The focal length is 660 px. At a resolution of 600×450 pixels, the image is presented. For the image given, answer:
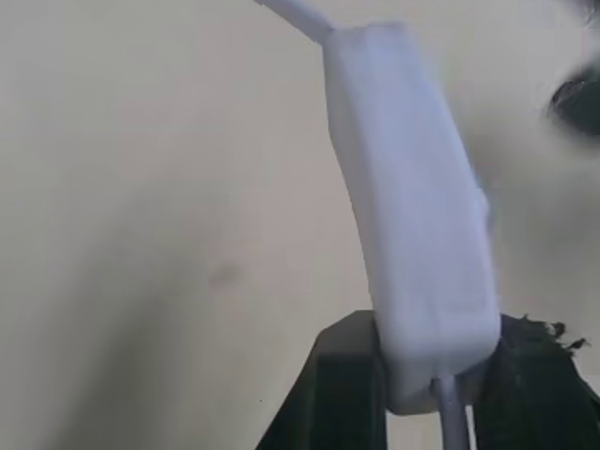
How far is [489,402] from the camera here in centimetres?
7.7

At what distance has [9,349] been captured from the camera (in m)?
0.162

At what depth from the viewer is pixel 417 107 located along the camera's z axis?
0.306ft

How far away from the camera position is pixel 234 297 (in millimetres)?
206

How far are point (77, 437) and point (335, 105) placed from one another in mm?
105

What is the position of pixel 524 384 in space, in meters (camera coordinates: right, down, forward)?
(0.025, 0.018, 0.069)

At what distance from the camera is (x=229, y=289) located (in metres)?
0.207

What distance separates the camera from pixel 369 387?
0.072 meters

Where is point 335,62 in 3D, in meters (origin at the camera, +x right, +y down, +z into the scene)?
(0.006, -0.024, 0.100)

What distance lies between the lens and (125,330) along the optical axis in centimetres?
18.0

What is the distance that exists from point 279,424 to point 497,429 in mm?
25

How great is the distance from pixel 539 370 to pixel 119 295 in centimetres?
13.7

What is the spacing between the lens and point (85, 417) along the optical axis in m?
0.160

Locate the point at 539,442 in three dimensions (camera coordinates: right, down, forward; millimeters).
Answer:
(24, 22, 62)

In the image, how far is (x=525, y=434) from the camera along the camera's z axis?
6.5 centimetres

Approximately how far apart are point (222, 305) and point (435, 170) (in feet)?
0.412
